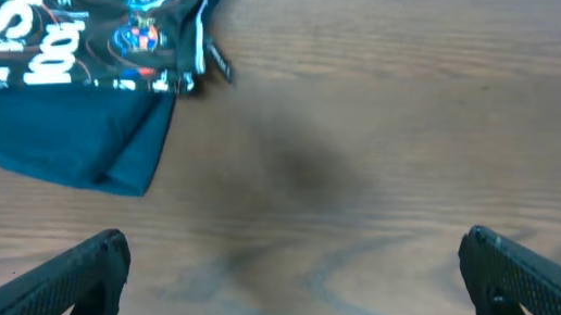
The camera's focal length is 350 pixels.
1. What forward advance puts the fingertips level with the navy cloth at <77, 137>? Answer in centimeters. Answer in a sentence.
In the gripper's forward direction, the gap from the tips to the navy cloth at <77, 137> measures 17.5 cm.
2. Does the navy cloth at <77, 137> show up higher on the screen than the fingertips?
Yes.
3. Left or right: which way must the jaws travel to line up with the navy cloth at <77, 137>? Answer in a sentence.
Compared with the jaws, the navy cloth at <77, 137> is off to the left.
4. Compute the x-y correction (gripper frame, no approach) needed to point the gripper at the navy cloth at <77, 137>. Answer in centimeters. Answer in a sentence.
Aligning the claw with the navy cloth at <77, 137> in the tool frame takes 17.5 cm to the left and 6.2 cm down.
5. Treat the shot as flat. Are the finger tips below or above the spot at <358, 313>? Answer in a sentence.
The finger tips appear above the spot at <358, 313> in the shot.
